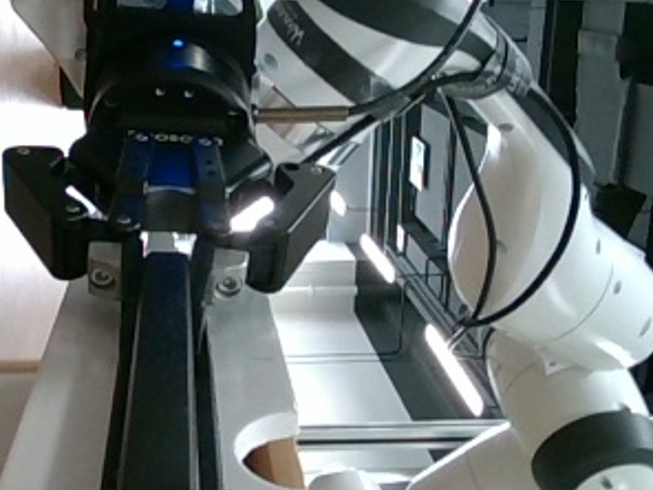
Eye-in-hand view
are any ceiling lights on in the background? yes, several are lit
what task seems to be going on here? The task isn't clear, but a black gripper is positioned at a long black bar with a white robot arm beside it.
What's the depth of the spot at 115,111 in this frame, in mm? 296 mm
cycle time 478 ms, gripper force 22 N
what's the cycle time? 478 ms
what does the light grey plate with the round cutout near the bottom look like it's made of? It looks like metal, with a smooth light grey finish.
